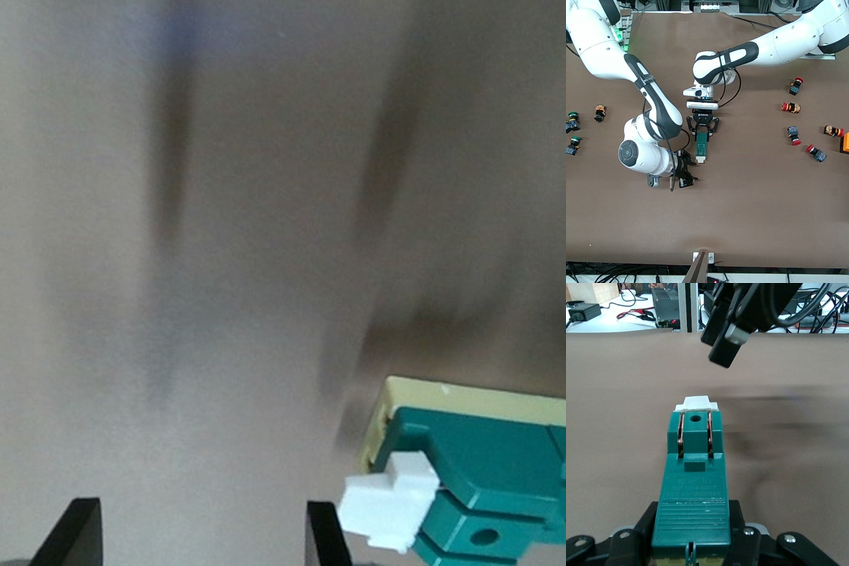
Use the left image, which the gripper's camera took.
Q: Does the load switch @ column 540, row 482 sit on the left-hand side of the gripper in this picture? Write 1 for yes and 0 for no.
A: 0
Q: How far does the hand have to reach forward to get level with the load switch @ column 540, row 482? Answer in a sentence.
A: The gripper's remaining advance to be level with the load switch @ column 540, row 482 is 0.7 inches.
